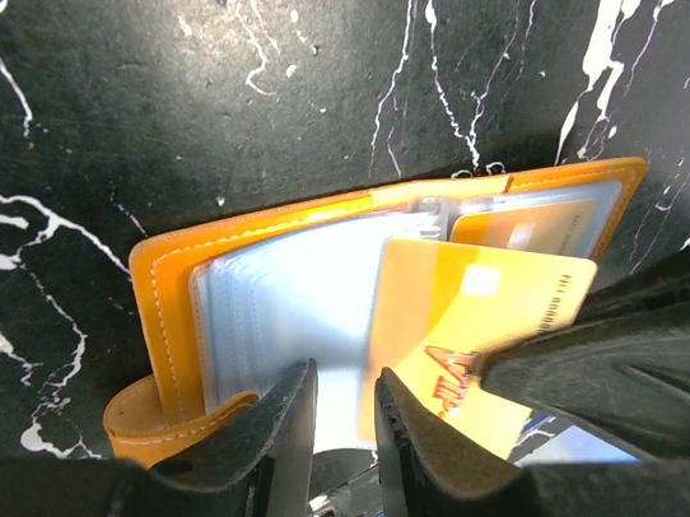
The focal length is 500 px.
Operator: can u tell if the thin credit card at column 452, row 302 is left or right of gripper
Answer in JSON.
Robot: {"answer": "right"}
Operator: Report the distance the thin credit card at column 452, row 302 lies ahead of the fingertips along the gripper's heading. I need it in m. A rough figure will do. Answer in JSON.
Robot: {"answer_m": 0.01}
